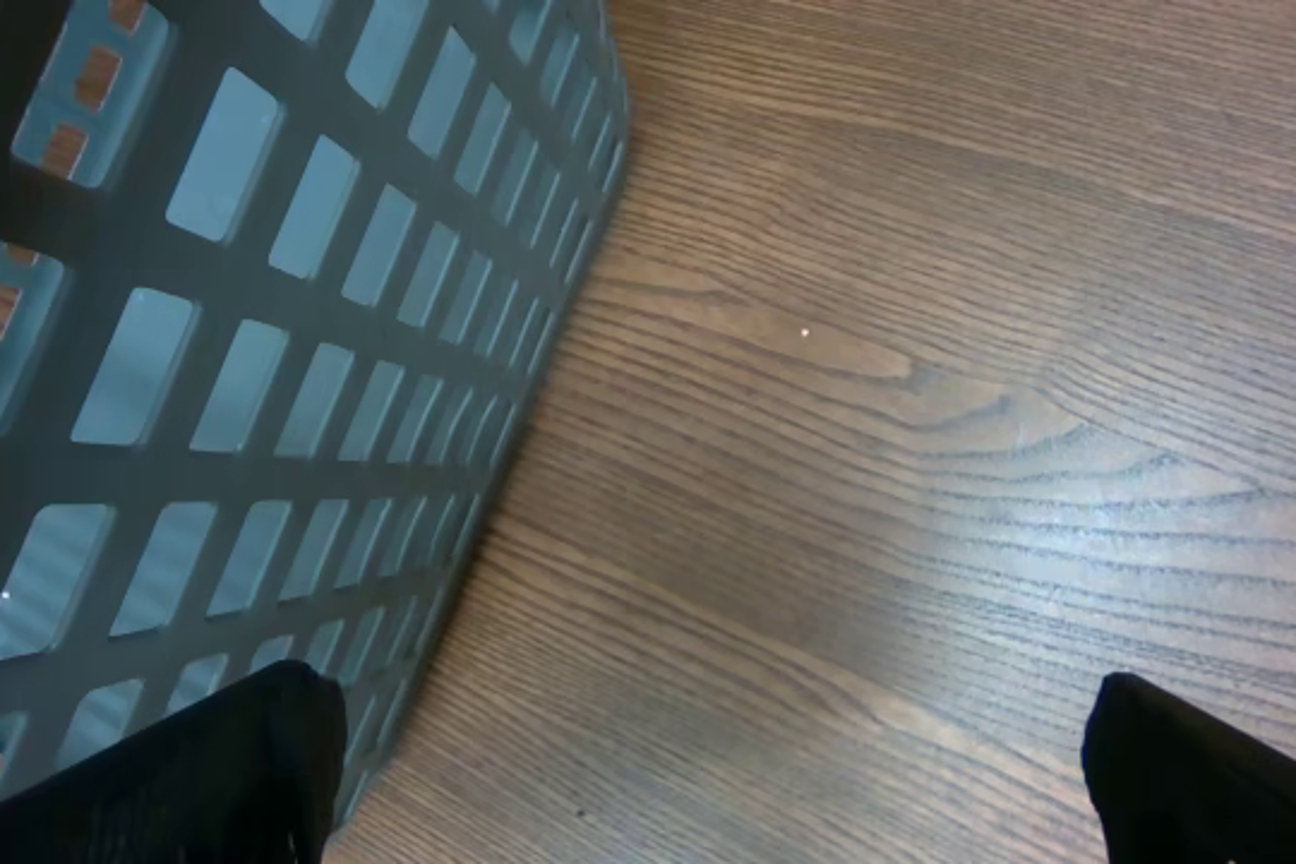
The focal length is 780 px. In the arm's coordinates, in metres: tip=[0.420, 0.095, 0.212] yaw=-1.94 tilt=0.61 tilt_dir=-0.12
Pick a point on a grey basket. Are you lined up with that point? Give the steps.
Grey basket: pixel (279, 207)
Spot straight below the gripper: (792, 590)
Gap right in the picture ≈ -0.081 m
Gap up in the picture ≈ 0.079 m
Picture right, in the arm's axes = (cos(yaw), sin(yaw)) = (cos(-1.94), sin(-1.94)) = (-0.361, -0.933)
Picture up, in the arm's axes = (-sin(yaw), cos(yaw)) = (0.933, -0.361)
Move = gap right * picture right + gap up * picture up = -0.081 * (-0.361, -0.933) + 0.079 * (0.933, -0.361) = (0.103, 0.047) m
Goal = tip + move = (0.420, 0.095) + (0.103, 0.047) = (0.523, 0.142) m
Length of the move = sqrt(0.103^2 + 0.047^2) = 0.113 m
Lined up (within 0.02 m)? 0.113 >= 0.02, so no
